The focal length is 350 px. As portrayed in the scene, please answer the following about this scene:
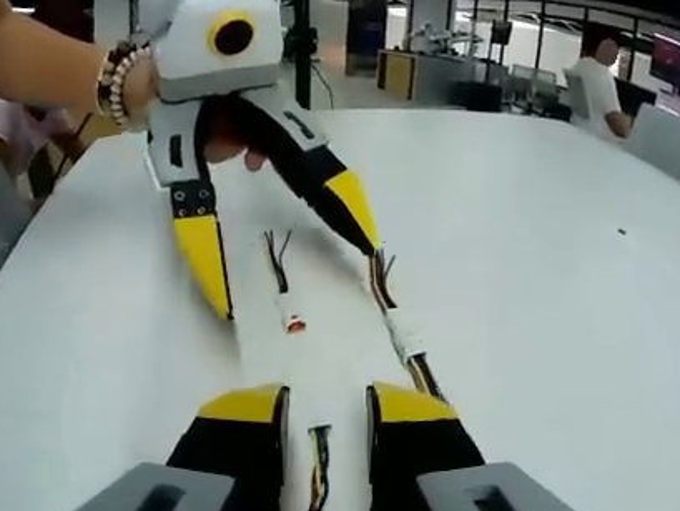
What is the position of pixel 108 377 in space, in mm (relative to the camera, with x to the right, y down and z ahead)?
(-114, 63, 141)

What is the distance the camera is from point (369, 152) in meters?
0.424

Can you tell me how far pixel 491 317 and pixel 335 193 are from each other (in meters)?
0.118

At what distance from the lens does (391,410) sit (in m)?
0.093

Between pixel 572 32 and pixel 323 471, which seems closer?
pixel 323 471

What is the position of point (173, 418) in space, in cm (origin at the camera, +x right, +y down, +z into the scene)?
(-7.2, 7.3, 13.1)

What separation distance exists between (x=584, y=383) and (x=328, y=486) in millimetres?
145

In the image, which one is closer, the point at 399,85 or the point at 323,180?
the point at 323,180

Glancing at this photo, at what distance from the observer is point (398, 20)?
17.350ft

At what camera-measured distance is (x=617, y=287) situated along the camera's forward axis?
8.73 inches

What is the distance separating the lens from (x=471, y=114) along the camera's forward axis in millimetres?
721

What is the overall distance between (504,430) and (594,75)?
2.247 meters

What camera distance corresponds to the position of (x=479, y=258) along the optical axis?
24.7 cm

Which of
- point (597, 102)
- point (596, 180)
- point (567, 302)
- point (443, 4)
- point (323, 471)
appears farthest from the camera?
point (443, 4)

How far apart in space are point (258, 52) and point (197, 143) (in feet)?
0.211

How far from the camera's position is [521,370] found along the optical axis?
16.3cm

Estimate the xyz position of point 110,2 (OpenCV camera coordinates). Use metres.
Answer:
(-4.092, -4.512, 4.074)

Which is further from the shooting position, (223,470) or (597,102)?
(597,102)

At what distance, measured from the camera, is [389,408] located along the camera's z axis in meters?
0.094

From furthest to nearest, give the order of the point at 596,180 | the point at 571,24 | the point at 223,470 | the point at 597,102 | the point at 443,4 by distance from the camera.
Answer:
1. the point at 443,4
2. the point at 571,24
3. the point at 597,102
4. the point at 596,180
5. the point at 223,470

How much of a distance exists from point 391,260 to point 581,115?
7.393ft

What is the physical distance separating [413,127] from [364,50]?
5819 millimetres

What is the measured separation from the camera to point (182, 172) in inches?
6.53
